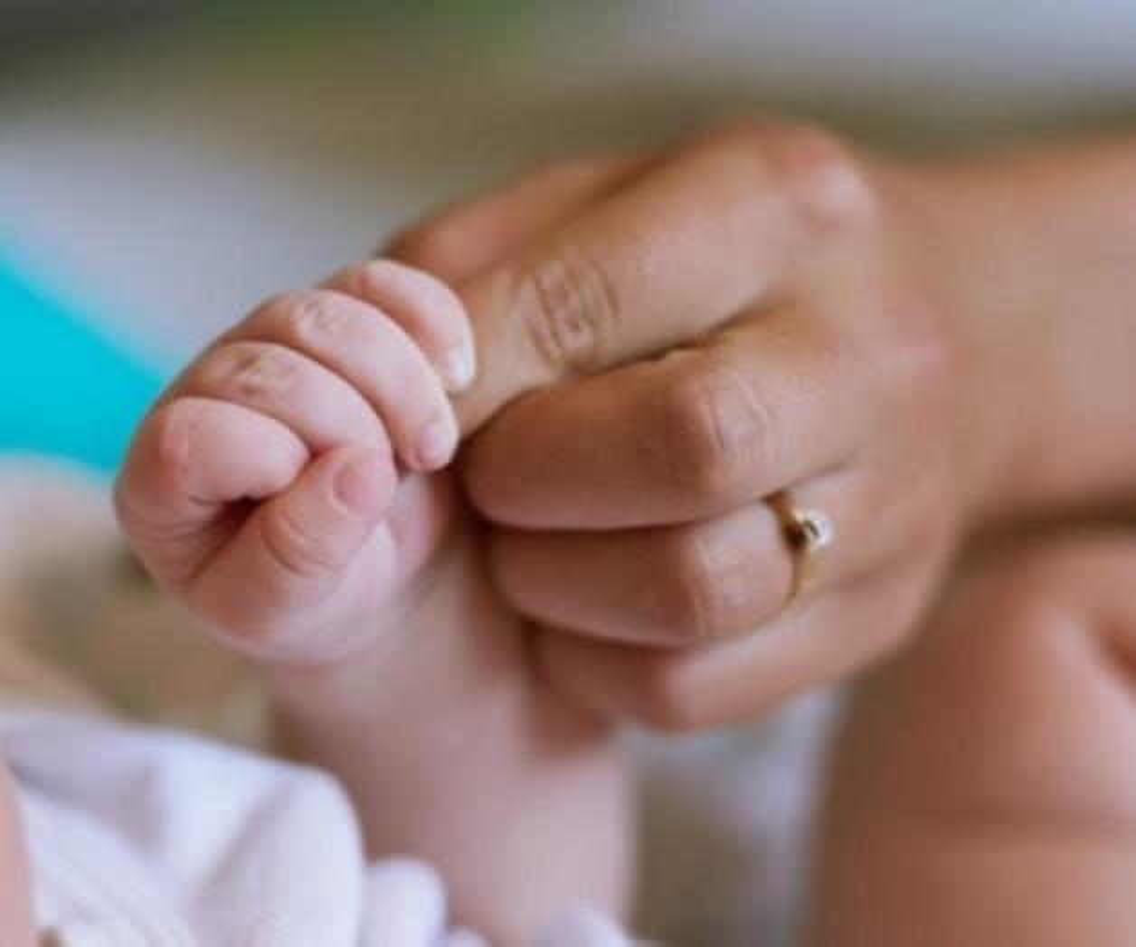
The gold wedding ring sits 427 mm from the camera.
The gold wedding ring at (802,539) and the surface at (567,349) are 44 mm apart.
The 3D distance between the surface at (161,199) and the surface at (438,358) comes to 228 mm.
The depth of the surface at (161,199) is 608 mm.
From the lens, the surface at (567,349) is about 420 mm away.
